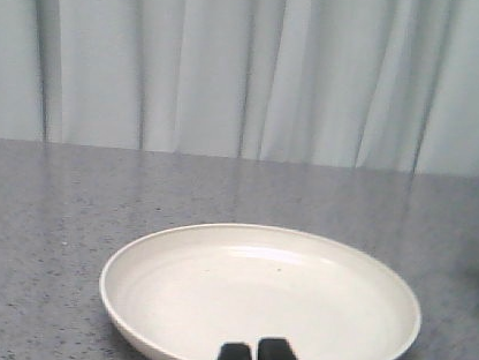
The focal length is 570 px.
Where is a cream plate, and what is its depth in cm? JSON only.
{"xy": [187, 291], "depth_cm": 38.2}
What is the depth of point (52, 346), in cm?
32.2
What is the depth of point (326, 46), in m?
0.726
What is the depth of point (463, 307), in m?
0.423
